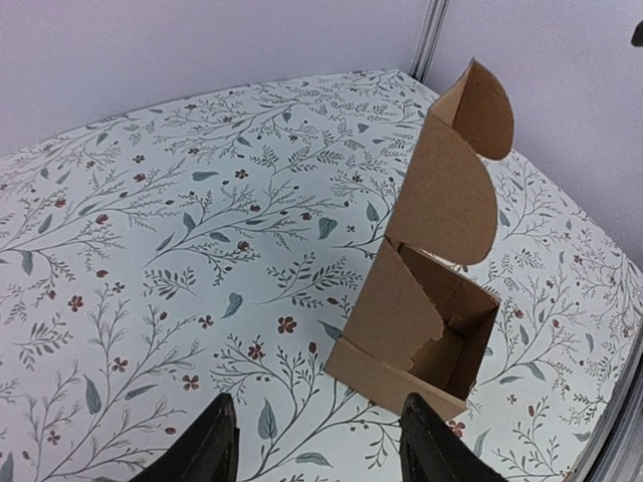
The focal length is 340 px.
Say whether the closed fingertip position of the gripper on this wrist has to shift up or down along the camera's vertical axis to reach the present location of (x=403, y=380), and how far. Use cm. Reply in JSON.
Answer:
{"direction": "down", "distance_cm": 4.1}

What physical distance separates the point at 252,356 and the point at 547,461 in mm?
283

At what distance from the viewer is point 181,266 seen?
11.94 inches

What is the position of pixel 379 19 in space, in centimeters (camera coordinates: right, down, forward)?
(12.3, -44.1, 59.7)

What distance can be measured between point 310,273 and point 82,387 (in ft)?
0.749

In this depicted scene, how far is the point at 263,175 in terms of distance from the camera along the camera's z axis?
404 mm

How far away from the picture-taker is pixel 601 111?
43.7 centimetres

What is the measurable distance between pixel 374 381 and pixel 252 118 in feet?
1.329

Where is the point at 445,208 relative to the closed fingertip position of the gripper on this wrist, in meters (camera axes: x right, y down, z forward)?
(0.045, -0.062, 0.025)

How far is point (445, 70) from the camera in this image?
0.700 metres

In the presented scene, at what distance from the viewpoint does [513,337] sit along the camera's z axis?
30.1 cm

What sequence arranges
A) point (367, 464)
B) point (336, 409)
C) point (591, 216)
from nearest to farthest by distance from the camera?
point (367, 464) → point (336, 409) → point (591, 216)

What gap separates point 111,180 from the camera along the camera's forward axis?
0.363m

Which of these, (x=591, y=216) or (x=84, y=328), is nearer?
(x=84, y=328)

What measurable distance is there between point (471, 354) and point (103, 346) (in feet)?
0.997

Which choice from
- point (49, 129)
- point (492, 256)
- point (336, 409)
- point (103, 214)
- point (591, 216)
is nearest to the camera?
point (336, 409)

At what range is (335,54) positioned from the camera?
0.614 m

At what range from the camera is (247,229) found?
0.345 meters

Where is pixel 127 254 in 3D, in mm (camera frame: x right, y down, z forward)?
(-188, 19, 301)

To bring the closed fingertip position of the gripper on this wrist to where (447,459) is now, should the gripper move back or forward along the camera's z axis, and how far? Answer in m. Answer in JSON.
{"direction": "back", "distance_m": 0.034}

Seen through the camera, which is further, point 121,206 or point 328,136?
point 328,136

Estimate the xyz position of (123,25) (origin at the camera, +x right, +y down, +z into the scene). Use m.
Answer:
(-0.275, -0.296, 0.366)

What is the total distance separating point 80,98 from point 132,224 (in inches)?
10.31

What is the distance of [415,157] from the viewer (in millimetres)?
111

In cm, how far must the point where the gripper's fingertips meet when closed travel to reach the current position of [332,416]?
16.7

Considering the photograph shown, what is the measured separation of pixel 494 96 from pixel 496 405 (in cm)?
25.2

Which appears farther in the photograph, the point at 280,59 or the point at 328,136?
the point at 280,59
